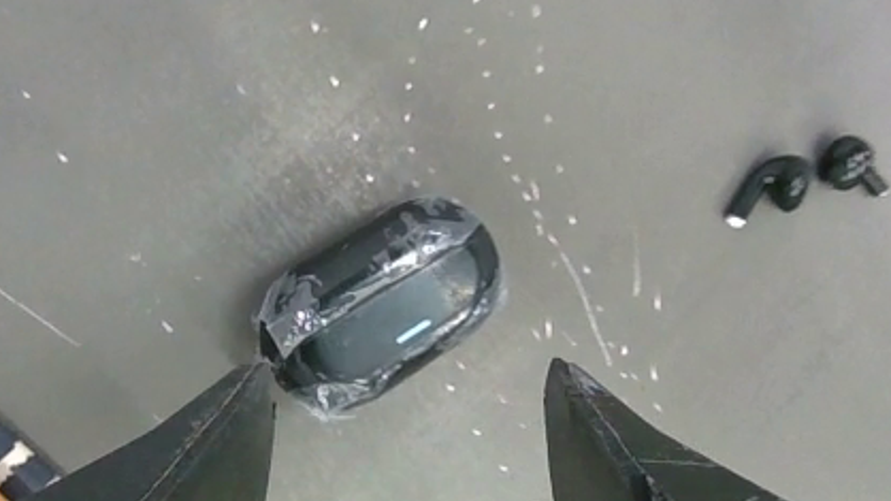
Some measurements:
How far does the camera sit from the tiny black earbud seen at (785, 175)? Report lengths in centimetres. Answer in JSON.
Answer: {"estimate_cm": 26.7}
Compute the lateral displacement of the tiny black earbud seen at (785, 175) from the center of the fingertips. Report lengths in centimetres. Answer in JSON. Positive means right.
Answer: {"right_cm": 12.1}
